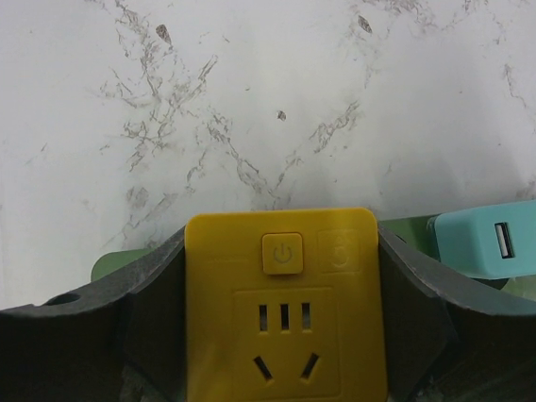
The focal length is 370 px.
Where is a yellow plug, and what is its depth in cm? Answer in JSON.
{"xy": [284, 302], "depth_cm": 10.7}
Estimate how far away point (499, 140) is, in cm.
21.5
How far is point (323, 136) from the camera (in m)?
0.22
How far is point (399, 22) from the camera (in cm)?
23.3
